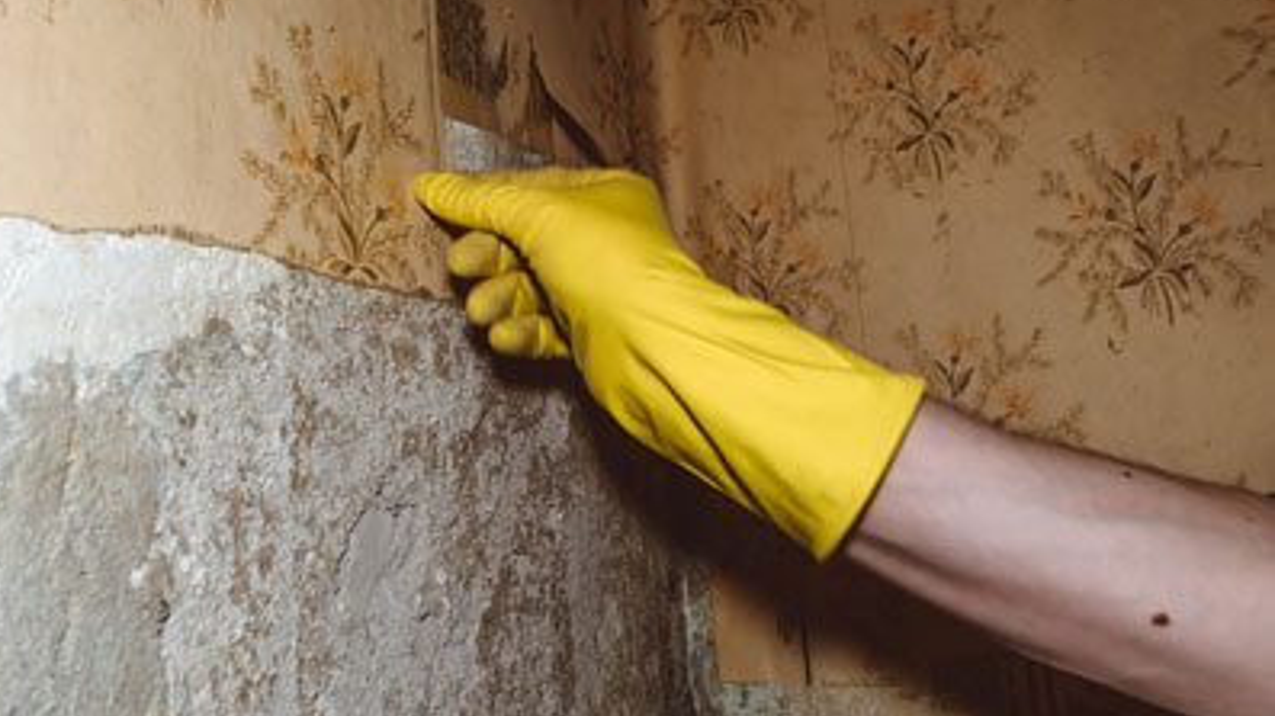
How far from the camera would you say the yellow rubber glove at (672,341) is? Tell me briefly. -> Estimated at 0.607 m.
